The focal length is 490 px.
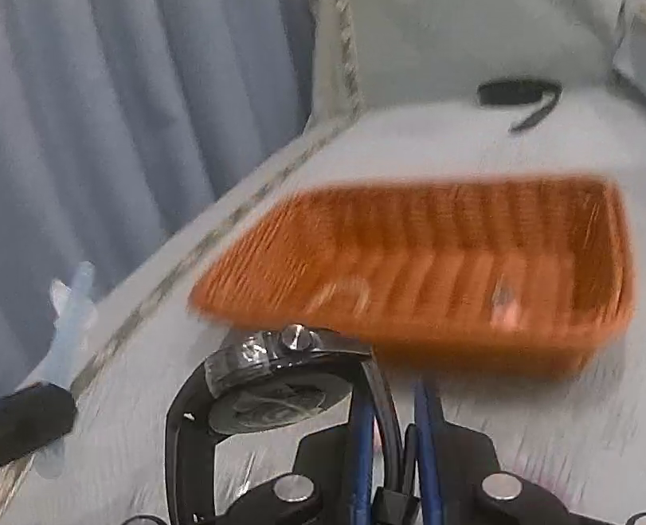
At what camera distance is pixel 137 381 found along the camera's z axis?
1.280 ft

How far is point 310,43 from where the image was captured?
1.307m

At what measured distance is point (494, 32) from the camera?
39.29 inches

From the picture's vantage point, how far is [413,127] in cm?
89.8

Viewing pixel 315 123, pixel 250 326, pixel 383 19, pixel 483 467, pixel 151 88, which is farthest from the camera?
pixel 315 123

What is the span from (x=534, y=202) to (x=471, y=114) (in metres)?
0.606

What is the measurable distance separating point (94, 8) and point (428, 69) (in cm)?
75.5

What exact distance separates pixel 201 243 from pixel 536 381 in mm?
469

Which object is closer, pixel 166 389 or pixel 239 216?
pixel 166 389

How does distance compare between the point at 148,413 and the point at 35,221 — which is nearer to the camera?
the point at 148,413

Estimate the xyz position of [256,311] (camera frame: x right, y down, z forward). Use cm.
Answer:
(-4.2, 3.0, 30.8)

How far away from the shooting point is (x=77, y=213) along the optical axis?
70.5 centimetres

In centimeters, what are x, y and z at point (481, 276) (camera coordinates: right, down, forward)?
(12.2, 1.0, 36.7)

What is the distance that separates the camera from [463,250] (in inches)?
15.77

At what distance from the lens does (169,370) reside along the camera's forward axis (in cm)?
39.2

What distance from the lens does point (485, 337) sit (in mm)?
230

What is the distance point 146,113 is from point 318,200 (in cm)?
51.6

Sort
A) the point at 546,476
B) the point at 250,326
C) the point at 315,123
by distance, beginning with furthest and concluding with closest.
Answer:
the point at 315,123 → the point at 250,326 → the point at 546,476

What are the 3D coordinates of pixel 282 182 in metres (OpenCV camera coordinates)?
(-0.067, -0.128, 0.787)

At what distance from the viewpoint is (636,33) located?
785mm

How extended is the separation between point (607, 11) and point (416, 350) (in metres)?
1.034

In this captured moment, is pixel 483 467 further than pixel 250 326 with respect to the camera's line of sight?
No

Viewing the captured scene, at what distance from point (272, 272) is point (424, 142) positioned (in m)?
0.466
